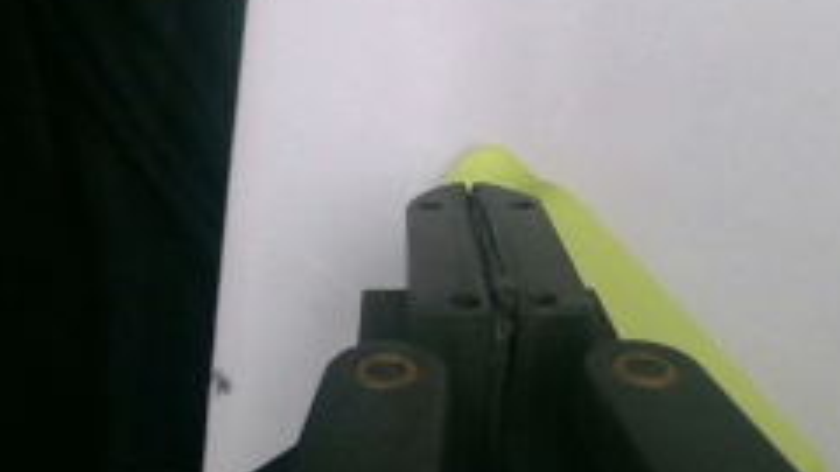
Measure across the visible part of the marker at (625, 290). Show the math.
Actual size ≈ 6.9 cm
Endpoints: (470, 151), (827, 471)
Size in pixels = √((827 - 470)² + (471 - 151)²) = 479 px
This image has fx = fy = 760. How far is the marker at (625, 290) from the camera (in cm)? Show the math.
Distance = focal length · actual size / size in pixels = 760 · 6.9 / 479 = 10.9 cm
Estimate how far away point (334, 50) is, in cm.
12.6
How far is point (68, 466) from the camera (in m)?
0.18
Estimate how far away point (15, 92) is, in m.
0.20
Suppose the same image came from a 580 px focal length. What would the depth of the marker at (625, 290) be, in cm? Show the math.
Distance = focal length · actual size / size in pixels = 580 · 6.9 / 479 = 8.4 cm
